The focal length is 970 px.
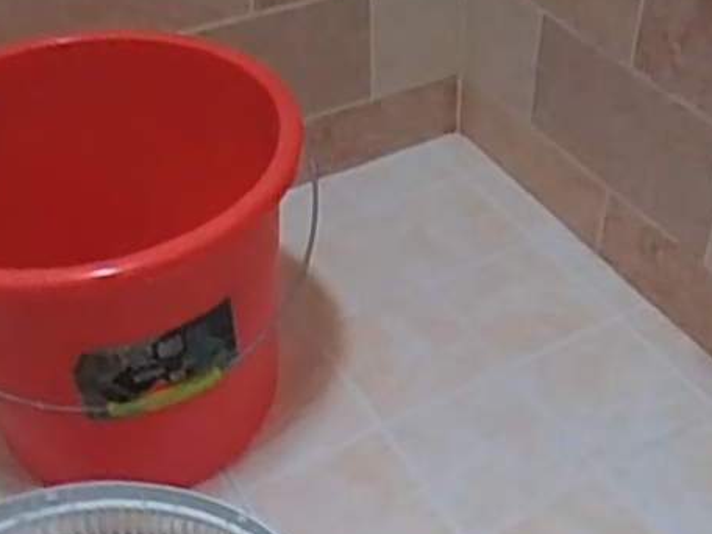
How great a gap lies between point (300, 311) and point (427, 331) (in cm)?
14.1

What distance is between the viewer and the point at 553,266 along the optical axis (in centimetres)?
112.3

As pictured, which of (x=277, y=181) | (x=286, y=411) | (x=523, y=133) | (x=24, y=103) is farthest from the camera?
(x=523, y=133)

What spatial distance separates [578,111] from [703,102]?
0.206 meters

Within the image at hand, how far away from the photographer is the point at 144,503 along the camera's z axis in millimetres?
822

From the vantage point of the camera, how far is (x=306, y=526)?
852mm

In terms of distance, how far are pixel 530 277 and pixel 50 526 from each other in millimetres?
572

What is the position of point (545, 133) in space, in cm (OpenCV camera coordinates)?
(23.1, -16.2, 116.7)

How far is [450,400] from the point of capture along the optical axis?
3.239 feet

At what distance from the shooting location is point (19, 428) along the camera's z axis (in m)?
0.887

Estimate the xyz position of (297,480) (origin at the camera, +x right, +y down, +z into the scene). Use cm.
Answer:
(-5.3, 19.4, 88.9)

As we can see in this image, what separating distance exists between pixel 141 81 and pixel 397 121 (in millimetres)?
473

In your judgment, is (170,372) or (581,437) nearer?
(170,372)

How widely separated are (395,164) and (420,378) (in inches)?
14.56

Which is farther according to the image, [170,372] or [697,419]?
[697,419]

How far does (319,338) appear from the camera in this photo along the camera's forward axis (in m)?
1.052

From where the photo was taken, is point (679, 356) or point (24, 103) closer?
point (24, 103)

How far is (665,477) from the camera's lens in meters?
0.911

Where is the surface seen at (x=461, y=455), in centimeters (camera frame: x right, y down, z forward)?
(10.1, 18.0, 92.6)

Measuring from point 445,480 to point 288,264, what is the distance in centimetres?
32.0

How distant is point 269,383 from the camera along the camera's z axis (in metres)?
0.998

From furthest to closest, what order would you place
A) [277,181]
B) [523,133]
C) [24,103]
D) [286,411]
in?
[523,133] > [286,411] > [24,103] > [277,181]

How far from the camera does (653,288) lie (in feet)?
3.501
